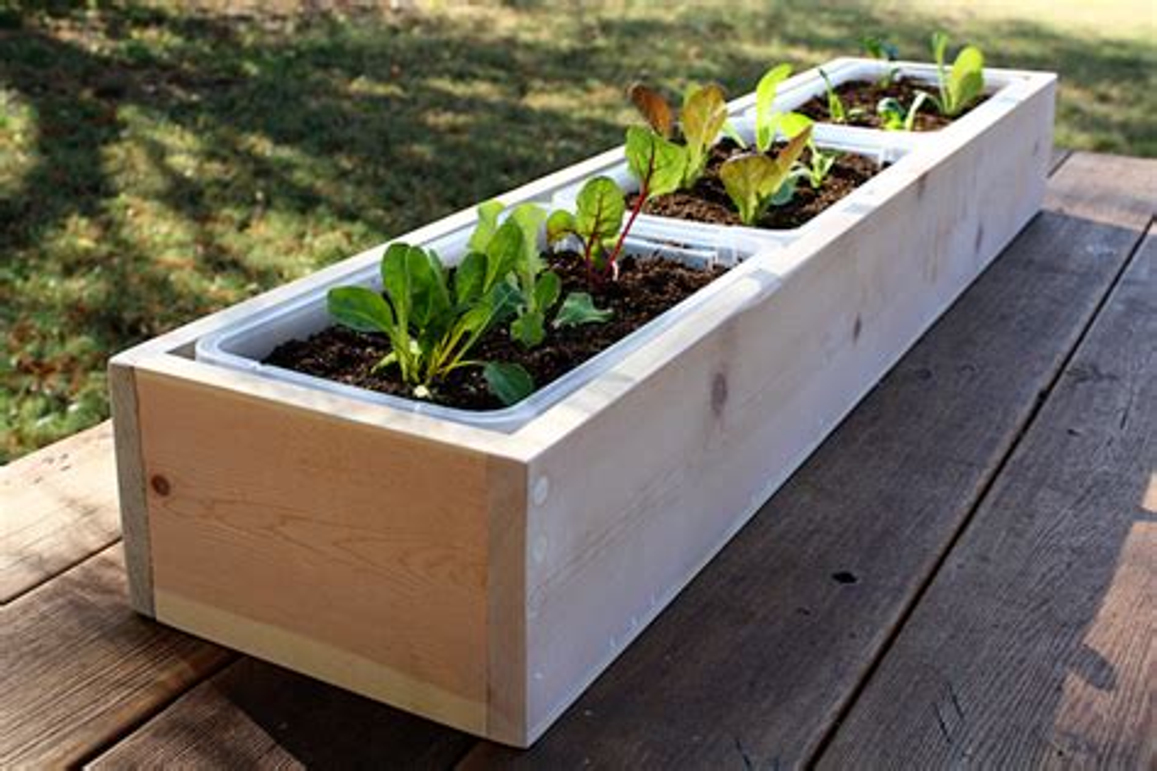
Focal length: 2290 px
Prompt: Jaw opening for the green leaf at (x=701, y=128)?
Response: ~0.03 m

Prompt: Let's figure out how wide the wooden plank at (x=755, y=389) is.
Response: ~0.12 m

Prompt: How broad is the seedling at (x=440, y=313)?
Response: ~0.11 m

